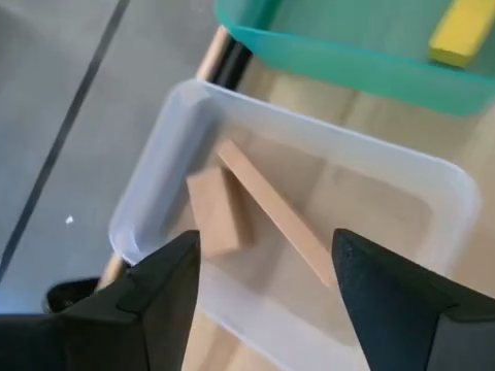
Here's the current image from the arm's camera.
<question>Where is the yellow bar at pixel (x=470, y=15) left-right relative to the gripper fingers, and how far? Reply in plain English.</question>
<answer>5 inches to the right or so.</answer>
<question>Homework: in the wrist camera image, how far above or below the gripper axis is the yellow bar at pixel (x=470, y=15)? Reply in plain English.</question>
<answer>Move 3 inches up.</answer>
<question>What advance is still needed to bring the fingertips level with the yellow bar at pixel (x=470, y=15)? Reply in plain English.</question>
<answer>5 inches in the pointing direction.</answer>
